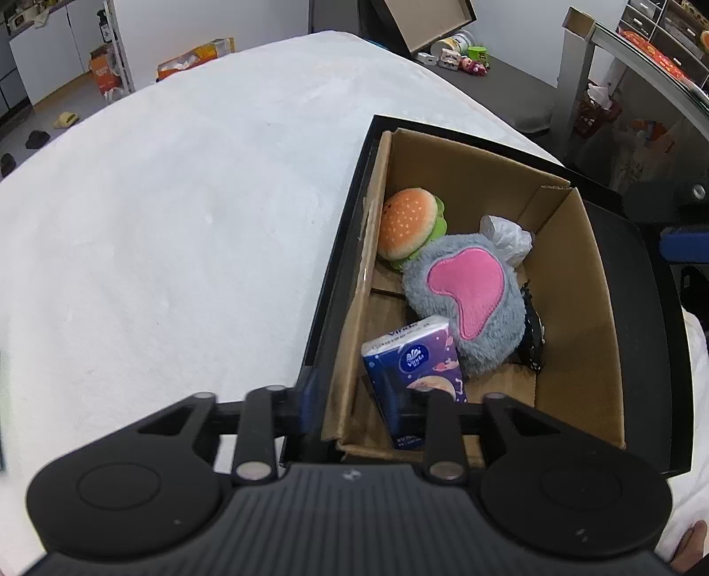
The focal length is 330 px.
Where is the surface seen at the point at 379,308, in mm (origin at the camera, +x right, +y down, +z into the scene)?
(22, 9, 244)

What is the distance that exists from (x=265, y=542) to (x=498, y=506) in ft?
0.13

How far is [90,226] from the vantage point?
0.897 ft

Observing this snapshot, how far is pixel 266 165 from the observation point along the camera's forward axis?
1.065 ft

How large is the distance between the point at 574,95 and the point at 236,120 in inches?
20.74

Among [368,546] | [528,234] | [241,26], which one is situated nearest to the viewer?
[368,546]

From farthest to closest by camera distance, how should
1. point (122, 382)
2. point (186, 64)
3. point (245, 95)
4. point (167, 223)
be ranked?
point (186, 64)
point (245, 95)
point (167, 223)
point (122, 382)

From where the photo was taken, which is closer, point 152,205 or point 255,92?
point 152,205

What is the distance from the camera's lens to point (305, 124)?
0.37m

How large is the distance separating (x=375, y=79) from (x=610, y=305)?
0.47 metres

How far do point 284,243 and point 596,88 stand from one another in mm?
807

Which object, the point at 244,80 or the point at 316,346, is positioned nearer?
the point at 316,346

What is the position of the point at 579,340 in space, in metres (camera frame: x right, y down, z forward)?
(0.151, 0.030, 0.177)

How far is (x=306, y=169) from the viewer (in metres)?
0.32

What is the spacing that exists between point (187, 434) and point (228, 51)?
5.178 feet

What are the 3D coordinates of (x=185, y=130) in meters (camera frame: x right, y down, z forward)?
(-0.216, -0.218, 0.356)

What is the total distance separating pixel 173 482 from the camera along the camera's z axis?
5.0 cm

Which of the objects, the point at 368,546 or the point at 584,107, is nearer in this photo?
the point at 368,546

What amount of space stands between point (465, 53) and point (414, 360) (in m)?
0.82

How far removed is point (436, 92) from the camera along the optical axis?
42.9cm

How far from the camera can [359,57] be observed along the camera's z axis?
1.578 ft

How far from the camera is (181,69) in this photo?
878 millimetres

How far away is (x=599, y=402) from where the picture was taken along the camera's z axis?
14.1 cm
